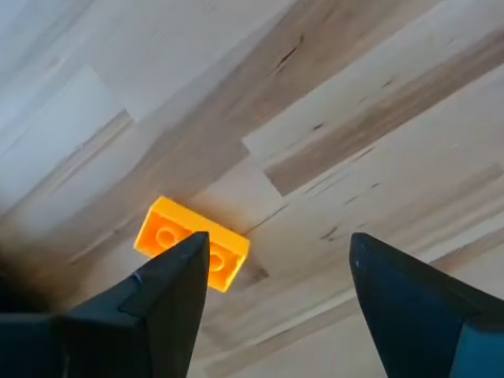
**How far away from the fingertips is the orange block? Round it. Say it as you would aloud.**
Eleven centimetres

